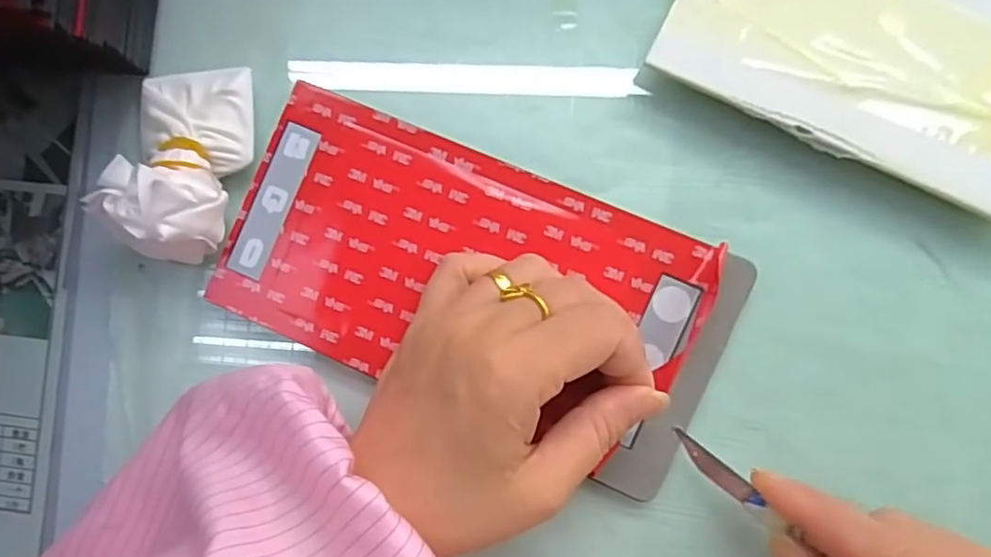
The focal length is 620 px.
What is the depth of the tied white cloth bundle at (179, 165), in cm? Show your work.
Endpoints: (178, 73), (178, 263)
Real size ~ 7.7 cm
Apparent size = 263 - 73 = 190 px
Depth = focal length * real size / apparent size = 620 * 7.7 / 190 = 25.1 cm
